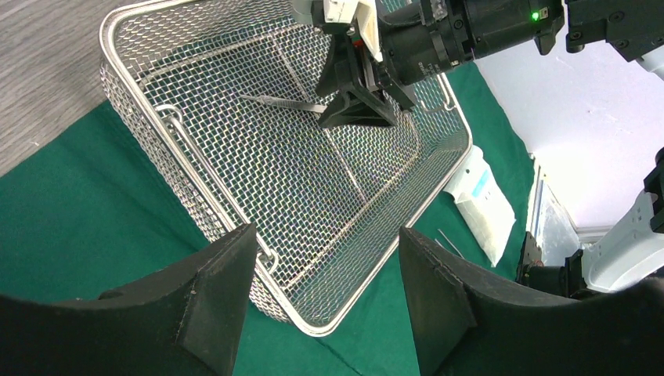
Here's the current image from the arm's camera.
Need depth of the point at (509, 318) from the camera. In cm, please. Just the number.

6

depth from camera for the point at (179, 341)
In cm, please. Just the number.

7

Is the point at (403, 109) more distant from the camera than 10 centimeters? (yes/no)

yes

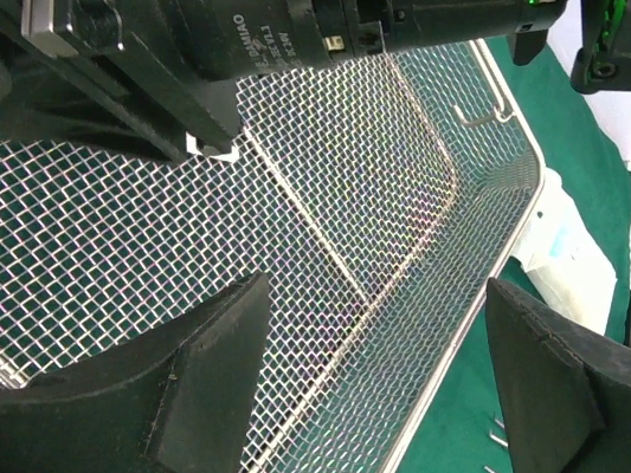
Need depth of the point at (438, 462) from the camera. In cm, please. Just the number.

33

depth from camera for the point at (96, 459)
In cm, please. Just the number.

6

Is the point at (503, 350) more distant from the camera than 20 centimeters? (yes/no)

no

